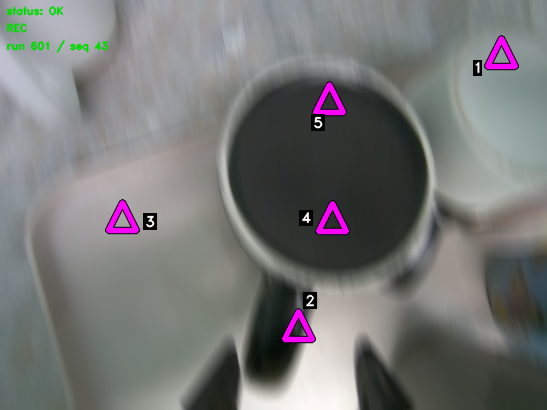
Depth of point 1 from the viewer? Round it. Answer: About 10 cm
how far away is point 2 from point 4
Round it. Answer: About 4 cm
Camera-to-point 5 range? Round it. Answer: About 10 cm
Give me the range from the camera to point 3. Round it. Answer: About 18 cm
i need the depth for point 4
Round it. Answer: About 9 cm
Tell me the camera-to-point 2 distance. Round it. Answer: About 9 cm
